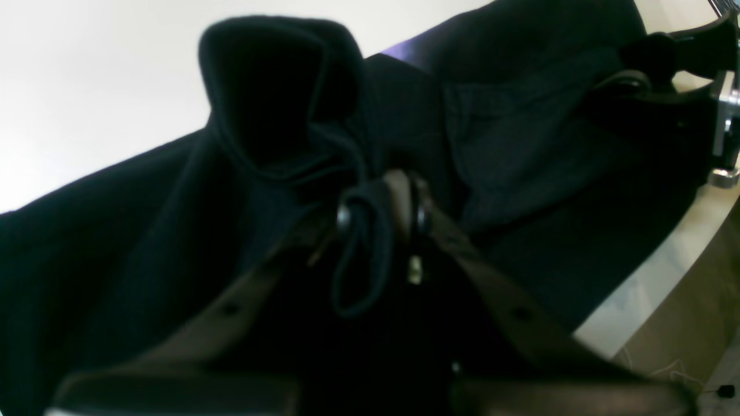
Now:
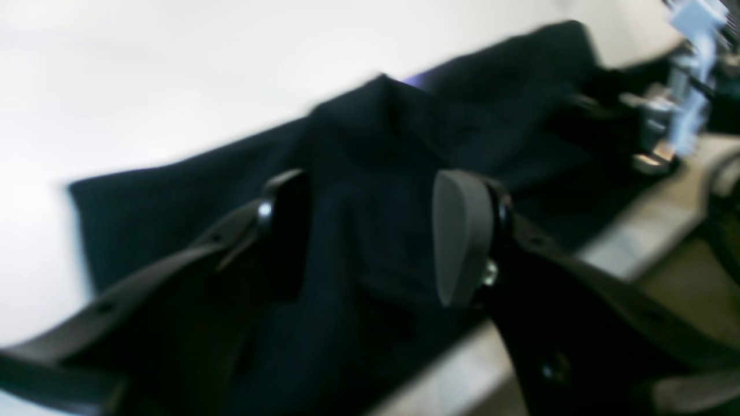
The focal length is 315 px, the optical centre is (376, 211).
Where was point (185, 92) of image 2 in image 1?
[70, 119]
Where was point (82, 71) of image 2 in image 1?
out of view
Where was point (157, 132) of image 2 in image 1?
[29, 185]
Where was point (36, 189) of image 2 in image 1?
out of view
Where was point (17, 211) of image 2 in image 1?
out of view
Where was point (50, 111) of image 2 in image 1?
out of view
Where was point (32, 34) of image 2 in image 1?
out of view
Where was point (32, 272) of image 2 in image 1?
out of view
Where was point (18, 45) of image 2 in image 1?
out of view
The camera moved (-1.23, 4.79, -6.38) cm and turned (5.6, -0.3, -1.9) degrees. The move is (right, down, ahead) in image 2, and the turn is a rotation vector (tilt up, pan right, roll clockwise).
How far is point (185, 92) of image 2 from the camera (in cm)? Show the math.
In image 1: (70, 119)
Lens distortion: small
Corrected for the turn = (70, 119) rotated by (-5.6, 0.3, 1.9) degrees = (83, 142)
Shift in x = 83 - 185 = -102 px
Pixels from centre = 83 - 376 = -293 px
Depth = (focal length * move right - pixels from centre * move ahead) / shift = (315 * (-1.23) - (-293) * (-6.38)) / (-102) = (-387.45 - 1869.34) / (-102) = -2256.79 / (-102) = 22.1 cm
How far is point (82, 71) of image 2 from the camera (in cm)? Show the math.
In image 1: out of view, so can't triangulate
Estimated depth: about 20.2 cm
